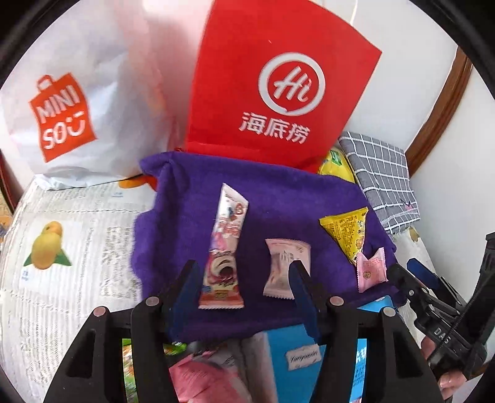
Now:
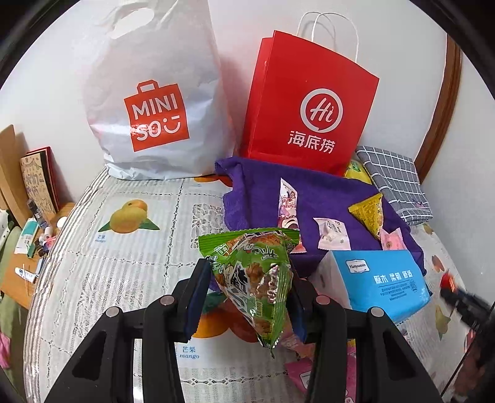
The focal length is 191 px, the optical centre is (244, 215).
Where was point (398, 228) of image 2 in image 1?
[381, 248]
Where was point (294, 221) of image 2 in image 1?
[230, 262]
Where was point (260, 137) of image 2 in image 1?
[199, 123]
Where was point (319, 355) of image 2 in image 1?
on the gripper
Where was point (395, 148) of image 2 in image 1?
[386, 136]
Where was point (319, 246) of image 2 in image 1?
[265, 293]
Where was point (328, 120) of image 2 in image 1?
[302, 99]
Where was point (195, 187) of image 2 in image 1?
[115, 199]
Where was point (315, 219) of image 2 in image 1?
[267, 242]
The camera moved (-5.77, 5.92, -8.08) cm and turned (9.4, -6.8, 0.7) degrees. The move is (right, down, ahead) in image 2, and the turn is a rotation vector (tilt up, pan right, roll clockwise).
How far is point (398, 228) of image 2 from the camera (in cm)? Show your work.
In image 1: (381, 248)
Lens distortion: too large to triangulate
Depth by eye ≈ 28.1 cm
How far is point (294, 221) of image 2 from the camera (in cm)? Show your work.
In image 1: (230, 262)
Lens distortion: small
With the camera's turn undone = (230, 262) rotated by (-9.4, 6.8, -0.7) degrees = (253, 297)
Parallax in y = 297 − 221 = 76 px
Pixels from centre = 297 − 215 = 82 px
Depth = (focal length × move down − pixels from centre × move ahead) / parallax = (191 × 5.92 − 82 × (-8.08)) / 76 = (1130.72 − (-662.56)) / 76 = 1793.28 / 76 = 23.6 cm
